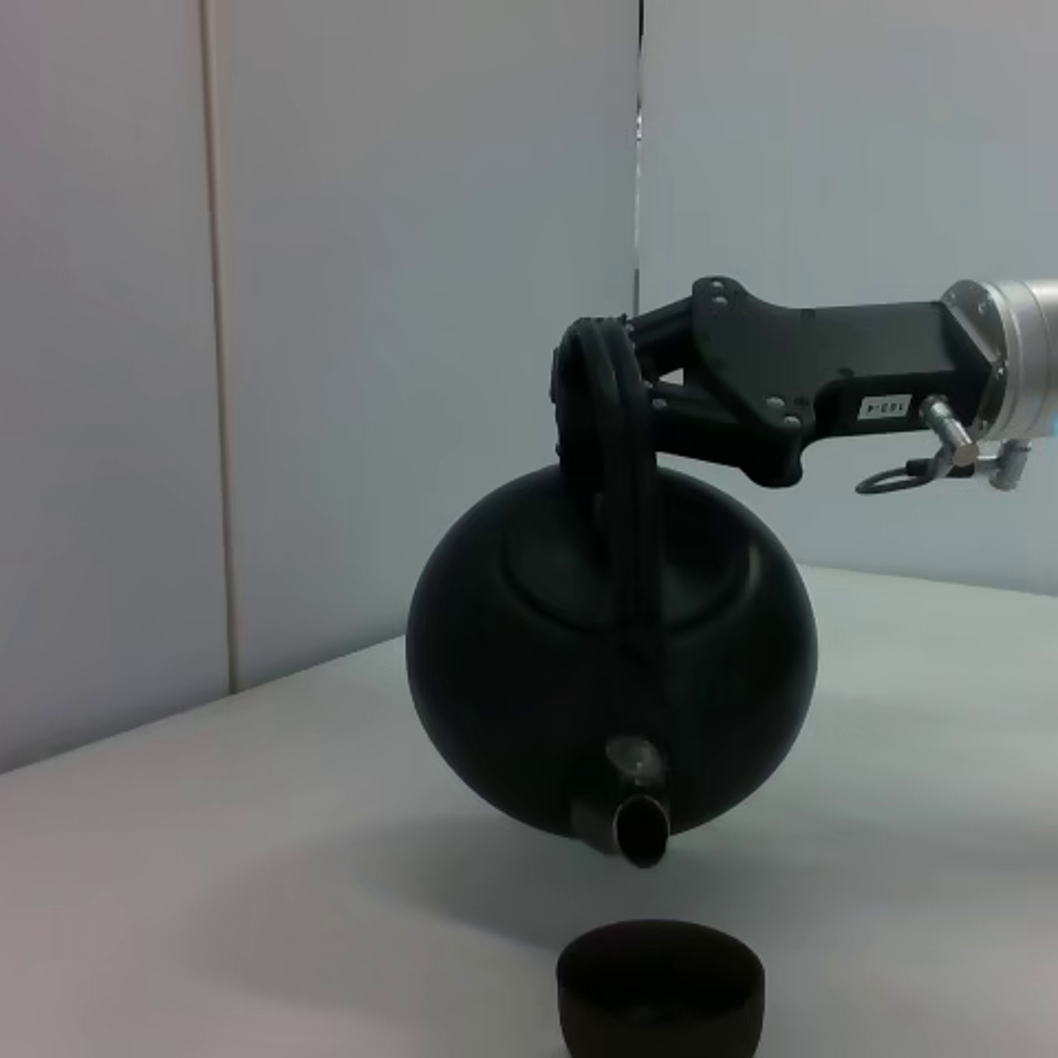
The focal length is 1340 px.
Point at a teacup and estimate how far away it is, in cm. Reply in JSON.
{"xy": [660, 986], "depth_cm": 34.9}
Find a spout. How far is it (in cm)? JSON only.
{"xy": [631, 821], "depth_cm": 34.1}
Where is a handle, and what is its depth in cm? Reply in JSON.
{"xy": [609, 430], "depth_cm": 36.2}
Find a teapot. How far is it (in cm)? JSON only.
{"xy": [609, 649], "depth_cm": 36.1}
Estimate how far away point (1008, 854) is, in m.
0.470
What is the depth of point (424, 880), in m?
0.448
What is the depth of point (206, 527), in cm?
62.9
